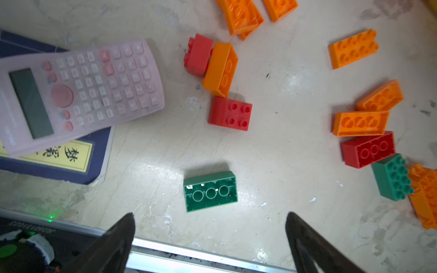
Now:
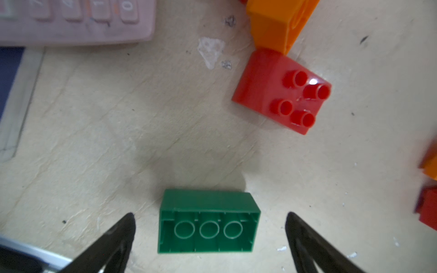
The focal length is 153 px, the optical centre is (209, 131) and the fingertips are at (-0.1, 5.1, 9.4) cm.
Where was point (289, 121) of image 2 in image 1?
[237, 126]
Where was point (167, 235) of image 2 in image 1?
[189, 201]
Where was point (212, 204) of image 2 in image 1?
[209, 178]
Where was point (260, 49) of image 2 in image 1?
[214, 96]
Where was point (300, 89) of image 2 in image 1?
[235, 111]
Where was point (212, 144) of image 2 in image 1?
[203, 148]
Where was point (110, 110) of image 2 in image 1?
[148, 144]
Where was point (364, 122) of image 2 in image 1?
[285, 115]
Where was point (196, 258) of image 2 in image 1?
[208, 211]
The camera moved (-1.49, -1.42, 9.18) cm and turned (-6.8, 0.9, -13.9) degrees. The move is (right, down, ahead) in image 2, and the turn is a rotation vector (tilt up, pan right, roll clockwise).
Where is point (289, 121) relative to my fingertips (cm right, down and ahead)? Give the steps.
In image 1: (237, 126)
Lens distortion: small
Without the rotation = (237, 126) rotated by (6.8, -0.9, 13.9) degrees = (237, 115)
Parallax in x = 237 - 289 = -52 px
Pixels from centre = 237 - 209 = 28 px
Depth = (focal length * move right - pixels from centre * move ahead) / parallax = (153 * (-1.49) - 28 * 9.18) / (-52) = (-227.97 - 257.04) / (-52) = -485.01 / (-52) = 9.3 cm
Right of the camera = (x - centre x) * depth / focal length = (289 - 209) * 9.3 / 153 = 4.9 cm
Down from the camera = (y - centre y) * depth / focal length = (121 - 131) * 9.3 / 153 = -0.6 cm
Offset = (right, down, depth) - fingertips = (4.9, -0.6, 9.3) - (-0.1, 5.1, 9.4) = (5.0, -5.7, -0.1) cm
Between the fingers? no
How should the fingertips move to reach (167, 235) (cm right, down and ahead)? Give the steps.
In image 1: (189, 201)
Lens distortion: small
Without the rotation = (189, 201) rotated by (6.8, -0.9, 13.9) degrees = (174, 174)
Parallax in y = 174 - 235 = -61 px
Pixels from centre = 174 - 131 = 43 px
Depth = (focal length * move down - pixels from centre * move ahead) / parallax = (153 * (-1.42) - 43 * 9.18) / (-61) = (-217.26 - 394.74) / (-61) = -612 / (-61) = 10.0 cm
Right of the camera: about -2.8 cm
Down from the camera: about 6.4 cm
Offset = (right, down, depth) - fingertips = (-2.8, 6.4, 10.0) - (-0.1, 5.1, 9.4) = (-2.7, 1.3, 0.6) cm
Between the fingers? maybe
